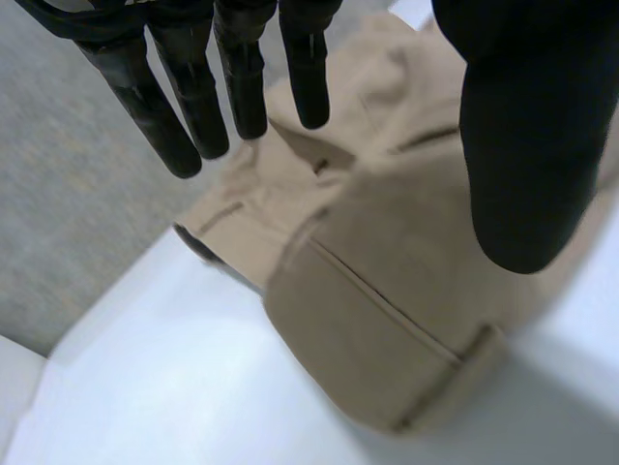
1. What's the difference between how far the point at (77, 285) is and how far the point at (15, 131) is from the camera (centimeters)? Leave out the unit.
8.8
2. Looking at this photo, what's the depth of the point at (137, 167) (centimeters)? Leave out the unit.
61.6
3. what is distance between the point at (138, 133) and the point at (137, 167)
[centimeters] Leave out the unit.
5.4
4. Give the depth of the point at (45, 361) relative to the camera. [centimeters] Leave out the unit.
58.8
5. Tell me the distance between the point at (45, 361) and the point at (77, 285). [centimeters] Leave out the unit.
12.4
